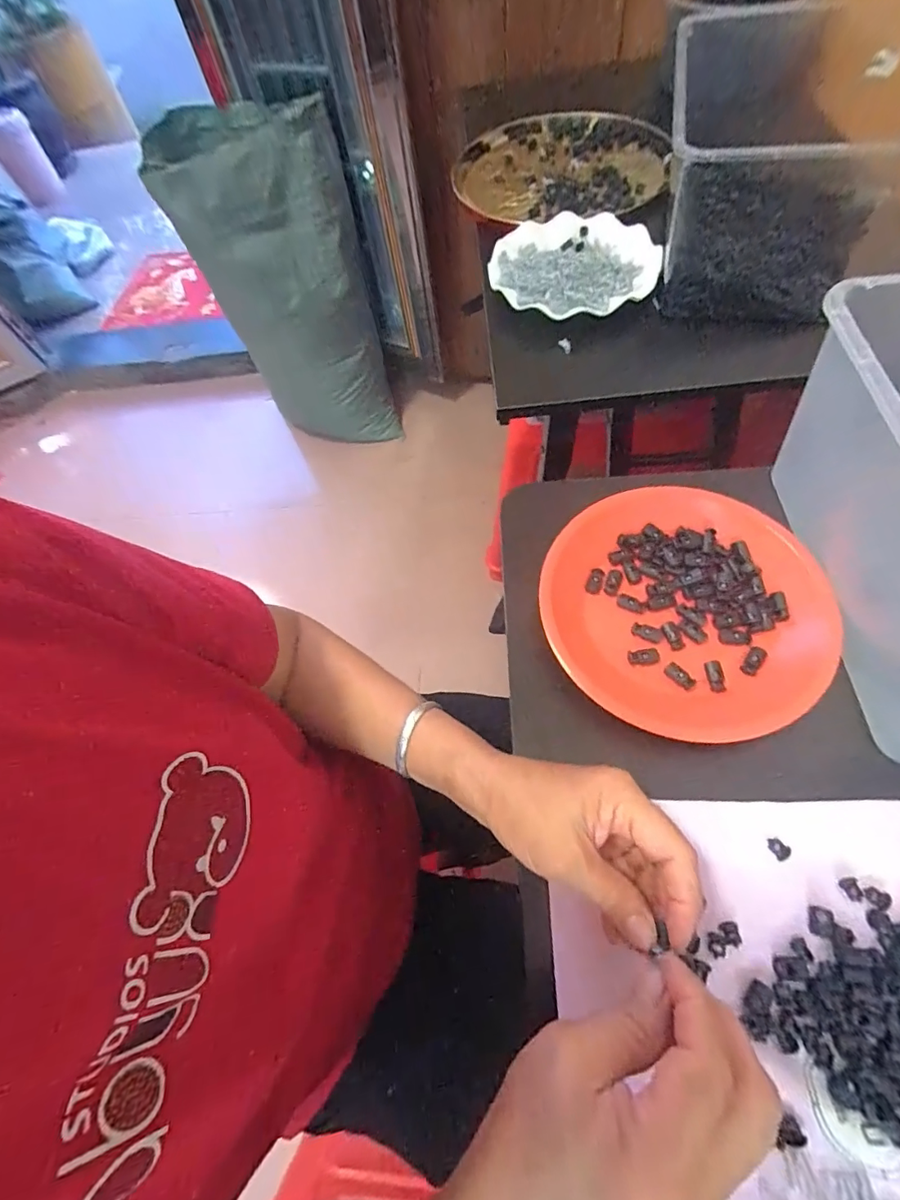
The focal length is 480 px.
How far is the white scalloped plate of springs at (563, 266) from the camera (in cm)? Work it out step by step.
Endpoints: (486, 268), (663, 268)
True size ≈ 20.1 cm
Apparent size = 663 - 486 = 177 px
Distance = focal length * true size / apparent size = 480 * 20.1 / 177 = 54.5 cm
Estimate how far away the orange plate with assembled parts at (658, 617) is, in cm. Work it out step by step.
Endpoints: (540, 617), (842, 617)
True size ≈ 22.0 cm
Apparent size = 842 - 540 = 302 px
Distance = focal length * true size / apparent size = 480 * 22.0 / 302 = 35.0 cm
